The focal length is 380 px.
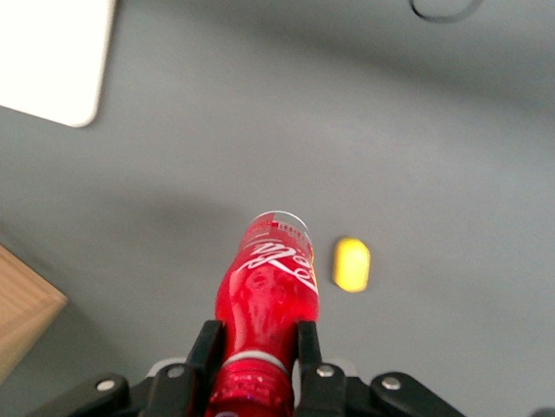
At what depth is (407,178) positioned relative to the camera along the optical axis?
0.56 m

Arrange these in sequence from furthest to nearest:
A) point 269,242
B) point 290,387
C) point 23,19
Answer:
point 23,19
point 269,242
point 290,387

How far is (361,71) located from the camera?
53.4 cm

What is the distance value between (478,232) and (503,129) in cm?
15.6

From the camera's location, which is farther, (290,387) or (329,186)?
(329,186)

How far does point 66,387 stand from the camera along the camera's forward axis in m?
0.66

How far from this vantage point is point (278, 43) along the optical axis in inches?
20.87

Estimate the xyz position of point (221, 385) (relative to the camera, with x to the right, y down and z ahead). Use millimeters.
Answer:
(-17, 53, 112)

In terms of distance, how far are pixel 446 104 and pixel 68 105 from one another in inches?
21.76

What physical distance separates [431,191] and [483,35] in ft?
0.74

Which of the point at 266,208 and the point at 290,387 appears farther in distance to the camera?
the point at 266,208

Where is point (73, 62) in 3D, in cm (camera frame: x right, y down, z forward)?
(-29.4, -21.2, 54.4)

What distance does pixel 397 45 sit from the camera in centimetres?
52.6

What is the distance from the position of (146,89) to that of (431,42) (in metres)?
0.41

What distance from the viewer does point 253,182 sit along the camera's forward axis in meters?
0.57

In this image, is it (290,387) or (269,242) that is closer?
(290,387)

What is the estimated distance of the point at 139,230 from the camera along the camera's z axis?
59.2 centimetres

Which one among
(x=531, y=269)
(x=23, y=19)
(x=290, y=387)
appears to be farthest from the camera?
(x=531, y=269)

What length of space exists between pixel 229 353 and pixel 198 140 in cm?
47.1

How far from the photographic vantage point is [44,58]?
1.784 ft

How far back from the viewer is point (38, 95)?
0.55 metres

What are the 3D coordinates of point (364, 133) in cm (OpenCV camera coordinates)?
(12.7, -10.9, 55.1)

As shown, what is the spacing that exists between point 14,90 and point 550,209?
82.0cm
